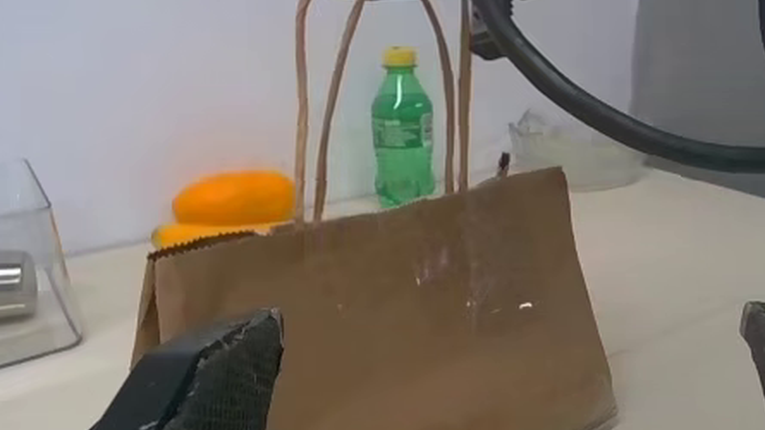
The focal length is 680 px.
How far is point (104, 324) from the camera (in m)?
0.476
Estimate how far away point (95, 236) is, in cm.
61.9
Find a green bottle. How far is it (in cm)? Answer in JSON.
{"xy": [401, 107], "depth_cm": 66.5}
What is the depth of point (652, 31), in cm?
90.0
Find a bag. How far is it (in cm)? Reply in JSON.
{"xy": [447, 374], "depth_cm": 28.7}
